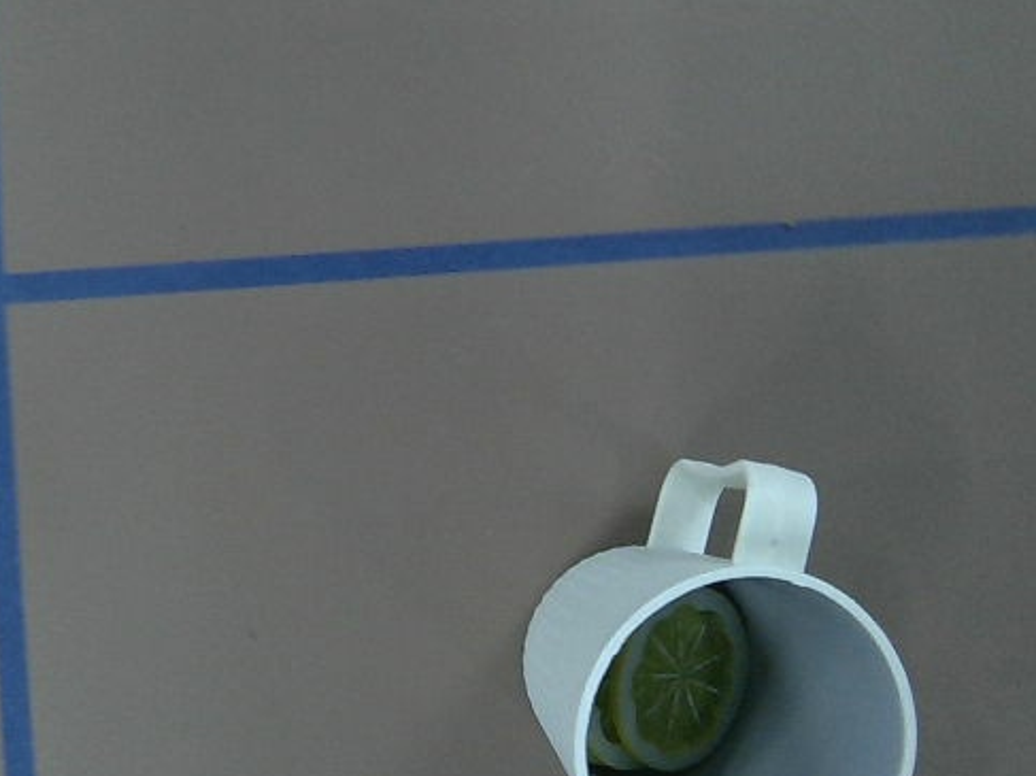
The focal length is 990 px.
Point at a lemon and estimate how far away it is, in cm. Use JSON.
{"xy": [679, 679], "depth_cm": 30.7}
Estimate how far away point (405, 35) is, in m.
0.326
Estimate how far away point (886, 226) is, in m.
0.331
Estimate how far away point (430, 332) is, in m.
0.326
